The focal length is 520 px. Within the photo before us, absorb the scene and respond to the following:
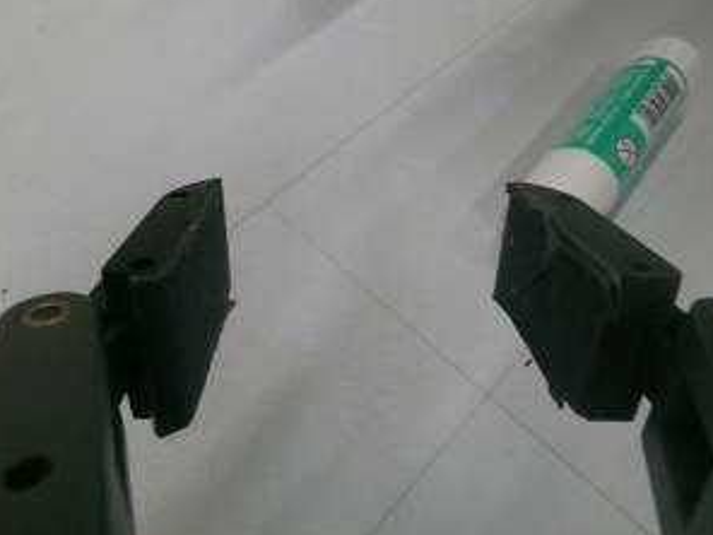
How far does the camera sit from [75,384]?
0.062m

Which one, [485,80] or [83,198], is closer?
[83,198]

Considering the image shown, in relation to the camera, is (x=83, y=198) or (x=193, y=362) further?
(x=83, y=198)

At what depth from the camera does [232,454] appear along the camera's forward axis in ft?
0.434

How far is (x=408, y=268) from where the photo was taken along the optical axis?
16.4 cm

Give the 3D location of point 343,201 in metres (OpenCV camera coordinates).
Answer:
(-0.005, -0.022, 0.175)

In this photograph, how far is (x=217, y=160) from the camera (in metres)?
0.181

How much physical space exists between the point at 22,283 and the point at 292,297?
0.268 feet

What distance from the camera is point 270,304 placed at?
6.08 inches

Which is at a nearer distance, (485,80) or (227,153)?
(227,153)

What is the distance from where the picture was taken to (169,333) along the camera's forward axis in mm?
79

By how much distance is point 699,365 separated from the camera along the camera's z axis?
70mm

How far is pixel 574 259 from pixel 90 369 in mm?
74

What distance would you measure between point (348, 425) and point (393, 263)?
0.052 m

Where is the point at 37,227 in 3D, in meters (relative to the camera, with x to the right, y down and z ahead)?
(-0.103, -0.013, 0.161)

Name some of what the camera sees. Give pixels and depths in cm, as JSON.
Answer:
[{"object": "glue stick", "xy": [622, 116], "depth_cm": 16.7}]

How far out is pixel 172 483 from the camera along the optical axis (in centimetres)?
12.8

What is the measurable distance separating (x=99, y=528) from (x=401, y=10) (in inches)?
9.05
